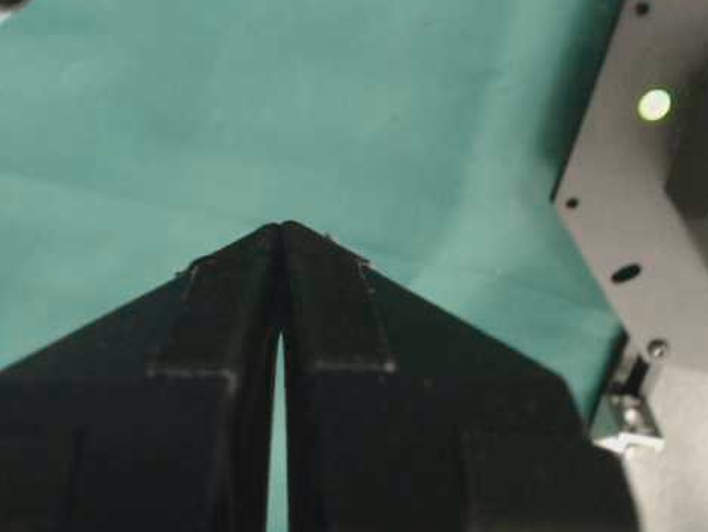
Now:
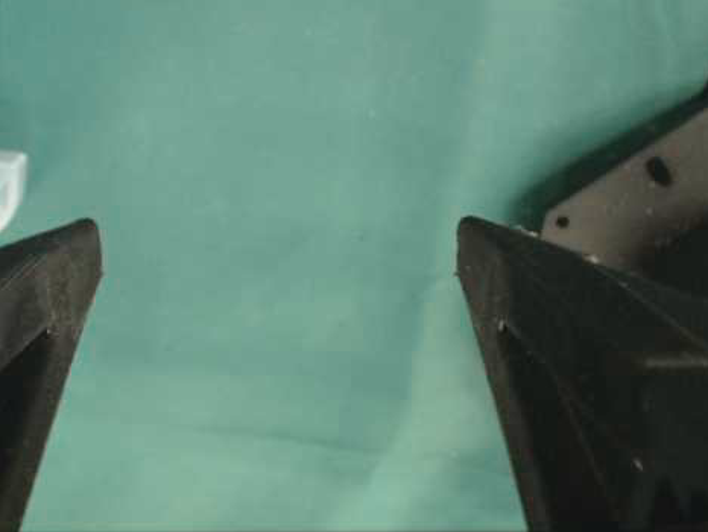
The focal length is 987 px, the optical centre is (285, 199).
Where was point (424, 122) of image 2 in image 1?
out of view
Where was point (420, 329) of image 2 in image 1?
[476, 129]
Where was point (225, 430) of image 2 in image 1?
hidden
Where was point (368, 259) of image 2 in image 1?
[429, 48]
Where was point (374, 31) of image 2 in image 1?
out of view
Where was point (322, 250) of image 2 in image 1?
[382, 34]
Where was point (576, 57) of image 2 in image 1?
out of view
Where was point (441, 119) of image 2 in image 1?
out of view
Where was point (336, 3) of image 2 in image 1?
out of view
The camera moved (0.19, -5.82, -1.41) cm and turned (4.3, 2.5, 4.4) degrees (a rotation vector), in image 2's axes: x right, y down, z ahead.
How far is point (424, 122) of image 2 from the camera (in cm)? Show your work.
Same point in image 1: out of view, so can't triangulate
Depth by eye ≈ 38.3 cm
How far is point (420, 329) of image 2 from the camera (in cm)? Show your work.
Same point in image 1: (476, 129)
Lens distortion: small
Without the rotation = (476, 129) rotated by (-4.3, -2.5, -4.4) degrees = (428, 191)
Disparity in y = 191 - 329 = -138 px
Pixels from centre = 191 - 199 = -8 px
Depth = (focal length · move down - pixels from centre · move ahead) / disparity = (987 · (-5.82) - (-8) · (-1.41)) / (-138) = (-5744.34 - 11.28) / (-138) = -5755.62 / (-138) = 41.7 cm
